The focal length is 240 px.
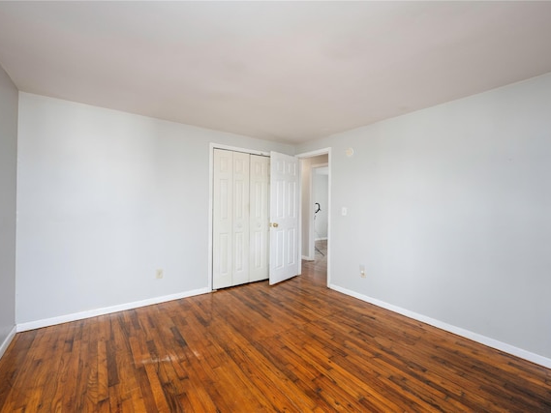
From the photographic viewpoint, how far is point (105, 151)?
9.26ft

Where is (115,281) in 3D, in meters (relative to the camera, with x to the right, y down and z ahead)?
(-1.89, 0.90, 2.88)

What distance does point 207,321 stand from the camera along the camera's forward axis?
2.63 meters

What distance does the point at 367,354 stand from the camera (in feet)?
6.67

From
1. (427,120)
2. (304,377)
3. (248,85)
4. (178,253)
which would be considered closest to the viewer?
(304,377)

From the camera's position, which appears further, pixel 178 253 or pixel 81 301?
pixel 178 253

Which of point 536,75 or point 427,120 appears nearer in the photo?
point 536,75

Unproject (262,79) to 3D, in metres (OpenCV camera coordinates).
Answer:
(-0.10, -1.10, 2.07)

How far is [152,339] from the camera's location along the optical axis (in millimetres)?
2279

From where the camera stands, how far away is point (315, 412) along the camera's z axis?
145 cm

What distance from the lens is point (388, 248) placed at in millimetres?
2962

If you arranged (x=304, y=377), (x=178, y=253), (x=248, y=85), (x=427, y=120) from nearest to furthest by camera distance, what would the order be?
(x=304, y=377) < (x=248, y=85) < (x=427, y=120) < (x=178, y=253)

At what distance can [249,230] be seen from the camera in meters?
3.91

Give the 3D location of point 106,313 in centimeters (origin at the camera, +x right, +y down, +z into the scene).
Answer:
(-195, 124, 281)

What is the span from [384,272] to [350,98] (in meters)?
2.12

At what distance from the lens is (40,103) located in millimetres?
2507

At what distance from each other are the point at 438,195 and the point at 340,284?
6.01ft

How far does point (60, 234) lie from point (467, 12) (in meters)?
3.84

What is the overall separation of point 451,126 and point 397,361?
2.32m

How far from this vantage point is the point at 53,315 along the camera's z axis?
256cm

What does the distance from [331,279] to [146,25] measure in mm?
3554

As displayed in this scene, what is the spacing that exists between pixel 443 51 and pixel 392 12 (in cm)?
61

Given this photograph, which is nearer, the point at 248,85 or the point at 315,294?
the point at 248,85
